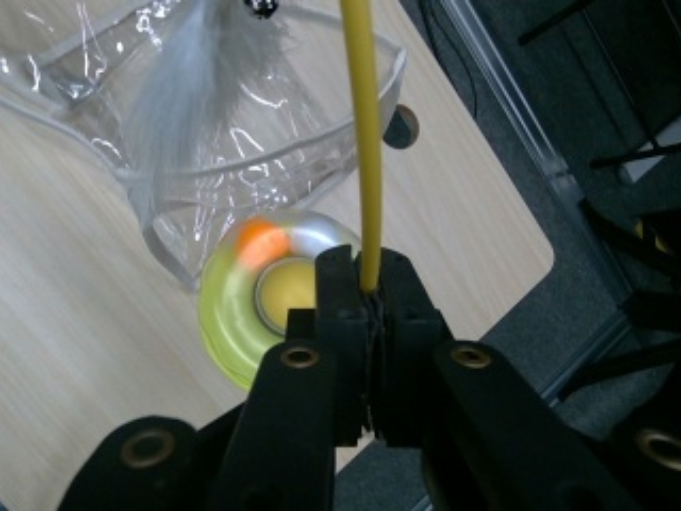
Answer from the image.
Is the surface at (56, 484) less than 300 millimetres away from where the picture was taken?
No.
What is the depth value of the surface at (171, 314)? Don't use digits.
Four hundred twenty-nine millimetres.
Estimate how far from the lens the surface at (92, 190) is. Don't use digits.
Four hundred seven millimetres.
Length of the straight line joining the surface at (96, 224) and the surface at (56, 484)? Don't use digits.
Two hundred thirty-five millimetres.
